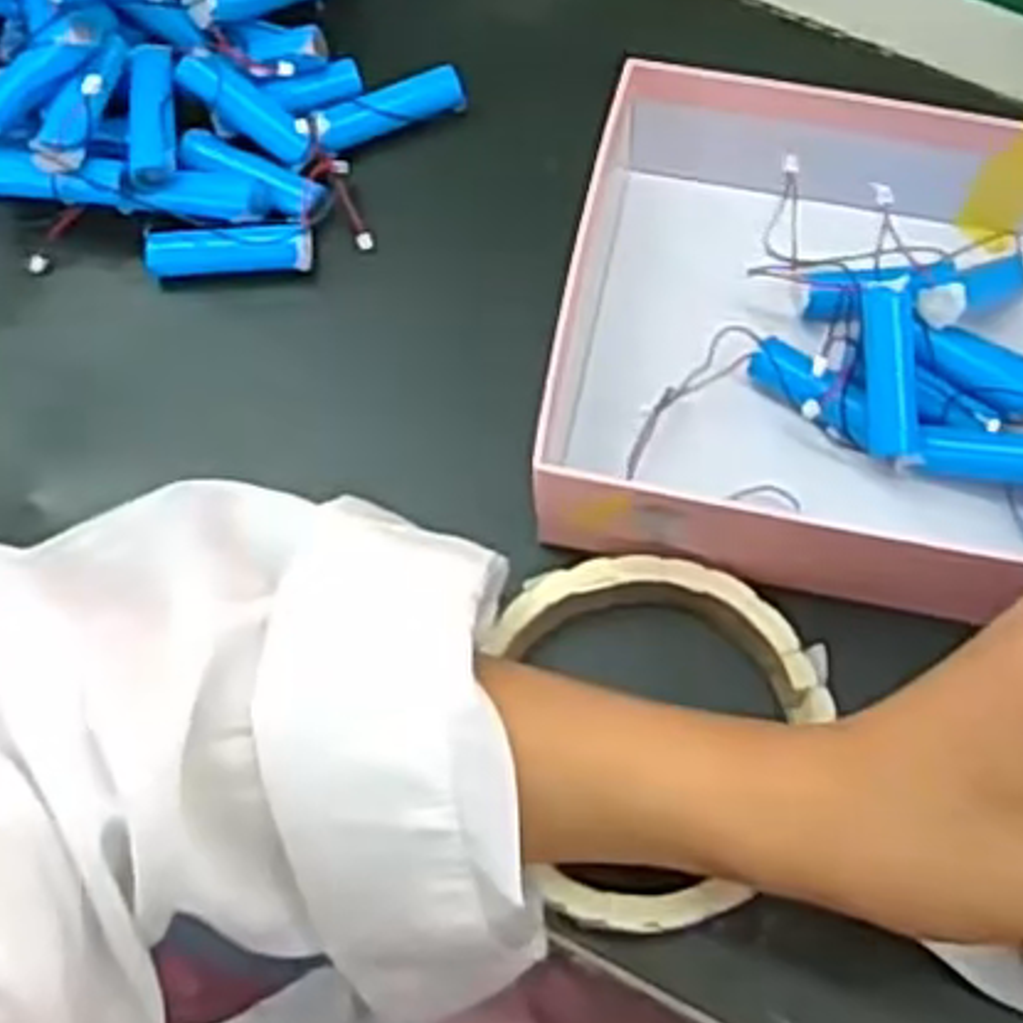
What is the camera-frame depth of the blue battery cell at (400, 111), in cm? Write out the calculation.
Edge pixels: (317, 138), (463, 84)
True size across the line of sight ≈ 5.2 cm
Size in the image = √((463 - 317)² + (138 - 84)²) = 156 px
Focal length ≈ 1440 px
Depth = focal length · true size / size in the image = 1440 · 5.2 / 156 = 48.0 cm
